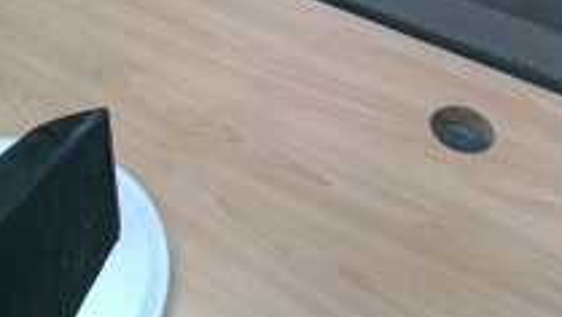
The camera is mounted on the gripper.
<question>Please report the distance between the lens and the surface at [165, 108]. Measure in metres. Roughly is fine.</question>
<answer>0.43</answer>
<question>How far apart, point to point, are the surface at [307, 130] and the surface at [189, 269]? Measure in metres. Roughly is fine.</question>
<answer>0.14</answer>
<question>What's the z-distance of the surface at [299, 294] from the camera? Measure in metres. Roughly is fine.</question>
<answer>0.34</answer>
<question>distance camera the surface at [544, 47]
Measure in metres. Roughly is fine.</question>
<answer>1.48</answer>
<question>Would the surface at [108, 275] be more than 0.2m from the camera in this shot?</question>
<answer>yes</answer>
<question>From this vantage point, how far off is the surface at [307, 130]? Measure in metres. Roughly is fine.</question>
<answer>0.42</answer>
